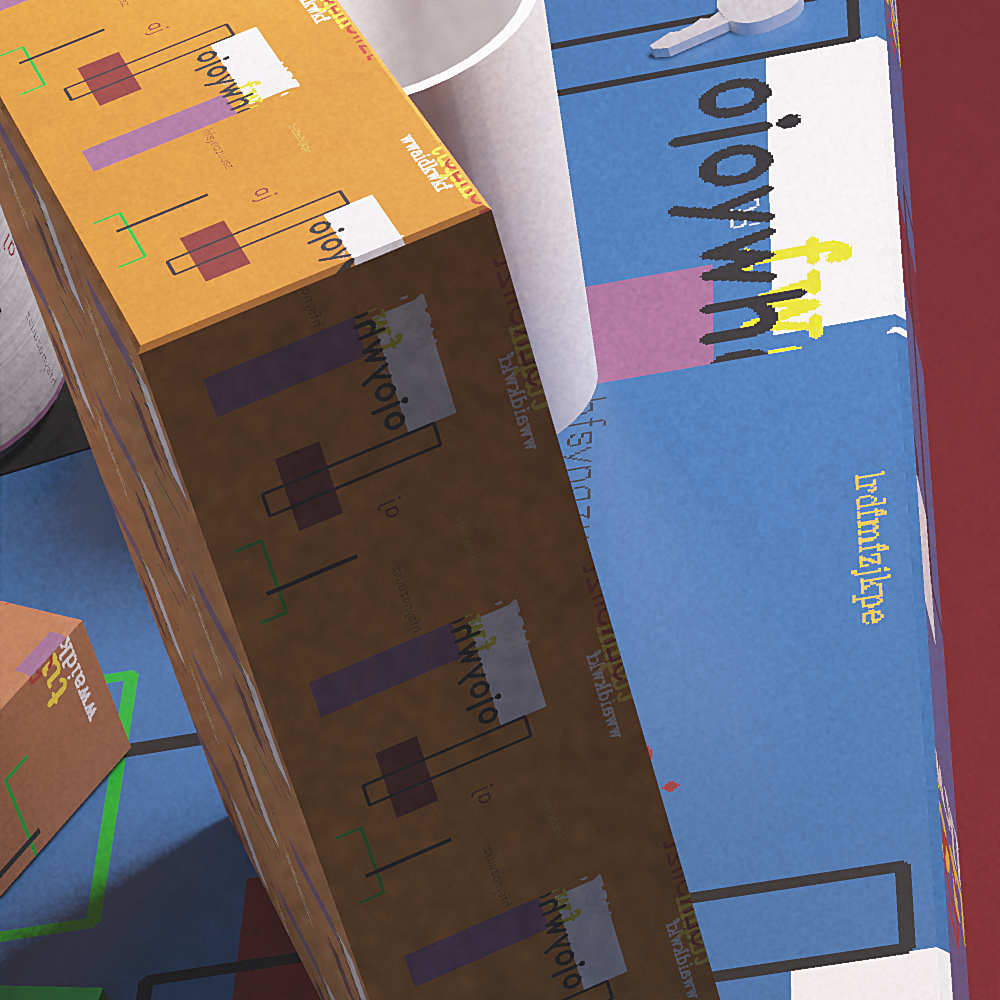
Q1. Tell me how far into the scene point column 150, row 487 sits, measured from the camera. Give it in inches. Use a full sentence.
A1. The distance from the camera to point column 150, row 487 is 27.5 in.

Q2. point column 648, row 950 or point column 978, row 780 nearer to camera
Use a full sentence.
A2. For point column 648, row 950 versus point column 978, row 780, closer to the camera is point column 648, row 950.

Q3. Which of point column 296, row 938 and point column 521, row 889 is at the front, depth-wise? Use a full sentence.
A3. Comparing point column 296, row 938 with point column 521, row 889, the nearer to the camera is point column 521, row 889.

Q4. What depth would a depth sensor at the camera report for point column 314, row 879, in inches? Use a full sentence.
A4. Looking through the camera, point column 314, row 879 is about 27.6 in away.

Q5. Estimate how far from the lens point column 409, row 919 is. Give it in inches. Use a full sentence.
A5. From the viewpoint of this photo, point column 409, row 919 is 27.0 in away.

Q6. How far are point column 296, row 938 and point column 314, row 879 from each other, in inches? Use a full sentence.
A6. From point column 296, row 938 to point column 314, row 879 it is 4.4 in.

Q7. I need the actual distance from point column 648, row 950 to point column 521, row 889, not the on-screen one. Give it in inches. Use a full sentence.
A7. Point column 648, row 950 and point column 521, row 889 are 1.1 in apart.

